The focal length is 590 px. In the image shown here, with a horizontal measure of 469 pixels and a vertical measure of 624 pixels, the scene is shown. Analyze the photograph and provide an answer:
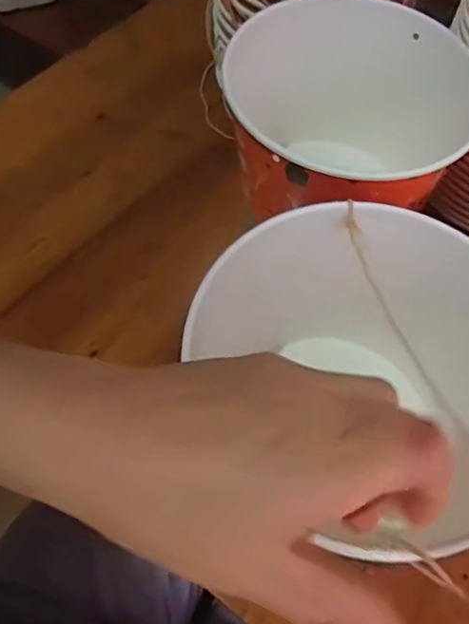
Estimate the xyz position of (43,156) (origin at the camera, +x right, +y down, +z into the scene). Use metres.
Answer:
(-0.155, -0.128, 0.477)

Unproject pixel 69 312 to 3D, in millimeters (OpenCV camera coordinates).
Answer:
(-113, -1, 417)

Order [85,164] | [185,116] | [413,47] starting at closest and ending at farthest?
[413,47]
[85,164]
[185,116]

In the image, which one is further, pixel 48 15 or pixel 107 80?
pixel 48 15

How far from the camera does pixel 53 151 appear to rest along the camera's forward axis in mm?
478

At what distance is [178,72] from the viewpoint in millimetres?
560

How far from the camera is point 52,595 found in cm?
46.9

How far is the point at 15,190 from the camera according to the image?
18.34 inches

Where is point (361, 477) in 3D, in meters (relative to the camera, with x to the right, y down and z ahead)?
(0.041, 0.052, 0.193)

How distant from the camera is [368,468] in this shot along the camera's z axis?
19.3 cm

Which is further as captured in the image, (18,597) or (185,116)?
(185,116)

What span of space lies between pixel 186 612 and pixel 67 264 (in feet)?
1.03

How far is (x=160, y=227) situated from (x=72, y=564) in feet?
0.89

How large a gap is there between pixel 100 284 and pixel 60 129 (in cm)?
15.2

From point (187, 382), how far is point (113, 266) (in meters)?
0.24

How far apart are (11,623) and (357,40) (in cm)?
46.5

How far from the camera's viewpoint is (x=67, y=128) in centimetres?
48.5

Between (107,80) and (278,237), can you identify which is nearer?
(278,237)

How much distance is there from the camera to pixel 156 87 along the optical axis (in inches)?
21.38

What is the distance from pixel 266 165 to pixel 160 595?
14.88 inches

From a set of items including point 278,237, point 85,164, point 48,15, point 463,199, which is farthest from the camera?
point 48,15

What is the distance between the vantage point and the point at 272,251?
11.70 inches

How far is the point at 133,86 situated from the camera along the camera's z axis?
0.54m
